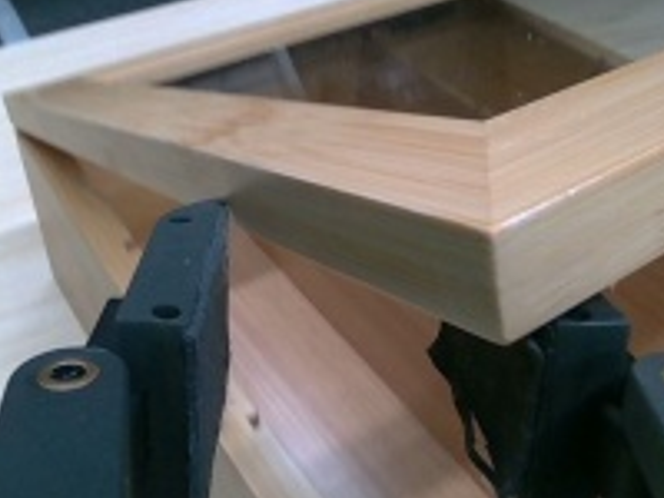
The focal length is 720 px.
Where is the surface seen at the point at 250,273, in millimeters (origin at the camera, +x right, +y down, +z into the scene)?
(-35, 10, 302)

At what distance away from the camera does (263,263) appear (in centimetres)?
30.7

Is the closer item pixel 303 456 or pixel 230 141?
pixel 230 141

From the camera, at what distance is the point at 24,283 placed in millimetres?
294

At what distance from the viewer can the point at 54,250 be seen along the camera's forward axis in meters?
0.269

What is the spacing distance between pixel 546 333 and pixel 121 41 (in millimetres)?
438

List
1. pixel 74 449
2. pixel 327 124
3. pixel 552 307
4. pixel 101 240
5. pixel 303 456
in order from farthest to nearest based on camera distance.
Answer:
1. pixel 303 456
2. pixel 101 240
3. pixel 327 124
4. pixel 552 307
5. pixel 74 449

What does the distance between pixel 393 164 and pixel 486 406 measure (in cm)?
3.2

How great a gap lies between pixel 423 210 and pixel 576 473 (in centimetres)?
3.4

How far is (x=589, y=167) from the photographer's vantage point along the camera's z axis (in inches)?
3.25

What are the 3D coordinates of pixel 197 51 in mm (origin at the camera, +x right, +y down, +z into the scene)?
(-54, -79, 284)

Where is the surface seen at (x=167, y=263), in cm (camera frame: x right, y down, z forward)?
(-2.0, 0.2, 8.7)

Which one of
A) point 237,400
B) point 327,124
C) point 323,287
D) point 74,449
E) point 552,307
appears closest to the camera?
point 74,449

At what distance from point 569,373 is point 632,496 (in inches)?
0.52

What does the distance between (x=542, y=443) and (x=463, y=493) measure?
16.5 cm

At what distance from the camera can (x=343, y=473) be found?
23.8 cm

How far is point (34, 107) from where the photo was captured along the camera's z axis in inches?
8.95

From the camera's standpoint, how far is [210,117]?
157 millimetres

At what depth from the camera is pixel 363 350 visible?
273mm

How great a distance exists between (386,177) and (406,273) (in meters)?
0.012

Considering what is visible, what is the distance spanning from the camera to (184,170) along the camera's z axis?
0.486 ft

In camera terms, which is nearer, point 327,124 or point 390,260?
point 390,260

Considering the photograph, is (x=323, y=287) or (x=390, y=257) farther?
(x=323, y=287)
